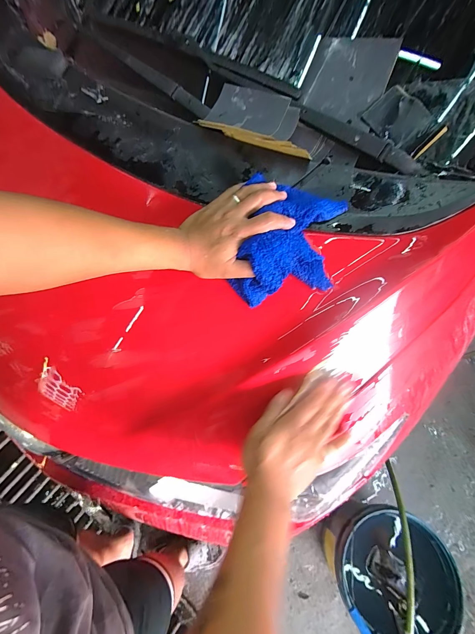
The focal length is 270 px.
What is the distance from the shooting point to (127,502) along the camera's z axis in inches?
22.03

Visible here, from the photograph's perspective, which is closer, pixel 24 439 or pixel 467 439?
pixel 24 439

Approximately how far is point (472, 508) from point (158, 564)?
121.7 centimetres

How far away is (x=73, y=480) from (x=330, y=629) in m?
1.01

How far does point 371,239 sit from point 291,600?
1.22m

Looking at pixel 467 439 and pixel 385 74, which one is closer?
pixel 385 74

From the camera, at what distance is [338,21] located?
48.7cm

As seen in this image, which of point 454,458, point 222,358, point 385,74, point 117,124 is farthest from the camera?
point 454,458

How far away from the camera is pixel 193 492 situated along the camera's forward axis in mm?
513

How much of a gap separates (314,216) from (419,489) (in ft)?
4.16

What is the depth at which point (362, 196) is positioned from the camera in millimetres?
402

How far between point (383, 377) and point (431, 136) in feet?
1.29

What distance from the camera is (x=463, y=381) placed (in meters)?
1.29

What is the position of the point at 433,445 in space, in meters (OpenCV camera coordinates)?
(0.838, 0.550, 1.168)

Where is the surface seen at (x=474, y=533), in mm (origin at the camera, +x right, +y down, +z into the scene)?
(900, 822, 1035)

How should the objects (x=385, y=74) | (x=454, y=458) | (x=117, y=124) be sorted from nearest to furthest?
(x=385, y=74), (x=117, y=124), (x=454, y=458)

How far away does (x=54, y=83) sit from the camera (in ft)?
1.96

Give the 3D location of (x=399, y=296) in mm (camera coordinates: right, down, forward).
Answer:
(227, -28, 382)

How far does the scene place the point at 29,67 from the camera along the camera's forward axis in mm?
617

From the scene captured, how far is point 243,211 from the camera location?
37.2 centimetres

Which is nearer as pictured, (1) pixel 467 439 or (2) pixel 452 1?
(2) pixel 452 1

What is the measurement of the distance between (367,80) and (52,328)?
0.68 m

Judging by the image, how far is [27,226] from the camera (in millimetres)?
241
